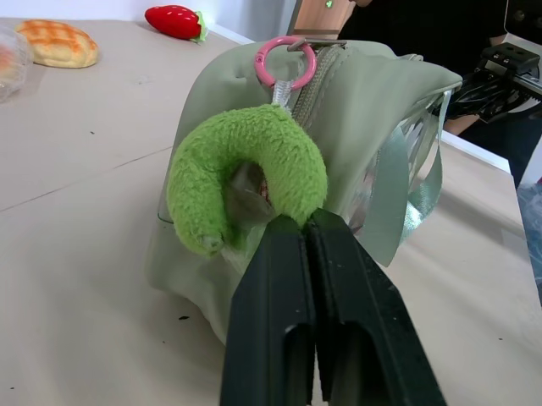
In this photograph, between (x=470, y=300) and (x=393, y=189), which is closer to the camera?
(x=393, y=189)

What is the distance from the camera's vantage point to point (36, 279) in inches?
7.39

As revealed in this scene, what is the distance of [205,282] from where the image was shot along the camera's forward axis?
0.497 ft

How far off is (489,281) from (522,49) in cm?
20.7

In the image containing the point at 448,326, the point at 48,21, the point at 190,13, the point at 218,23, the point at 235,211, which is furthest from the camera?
the point at 218,23

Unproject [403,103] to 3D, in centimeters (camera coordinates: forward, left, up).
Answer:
(13.1, -5.1, 3.9)

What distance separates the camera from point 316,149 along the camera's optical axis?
0.103m

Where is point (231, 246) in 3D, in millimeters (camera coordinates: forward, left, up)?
(109, 13, -14)

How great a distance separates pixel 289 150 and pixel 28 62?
1.333ft

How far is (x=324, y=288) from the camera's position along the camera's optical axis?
0.065m

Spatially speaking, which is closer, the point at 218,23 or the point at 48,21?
the point at 48,21

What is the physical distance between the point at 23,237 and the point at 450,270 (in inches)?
13.56

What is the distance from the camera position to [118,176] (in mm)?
278

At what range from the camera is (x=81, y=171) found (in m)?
0.270

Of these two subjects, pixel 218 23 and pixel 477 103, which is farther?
pixel 218 23

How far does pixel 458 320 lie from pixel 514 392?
2.20 inches

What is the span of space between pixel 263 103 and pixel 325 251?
7.1 cm

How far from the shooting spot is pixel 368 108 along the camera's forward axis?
12.1cm

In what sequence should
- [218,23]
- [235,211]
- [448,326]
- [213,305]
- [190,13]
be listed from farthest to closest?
[218,23], [190,13], [448,326], [213,305], [235,211]

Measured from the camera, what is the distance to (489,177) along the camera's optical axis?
569 mm

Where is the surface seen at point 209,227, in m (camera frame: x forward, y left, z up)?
(0.100, 0.019, -0.007)

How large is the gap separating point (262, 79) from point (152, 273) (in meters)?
0.104

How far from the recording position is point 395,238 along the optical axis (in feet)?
0.607
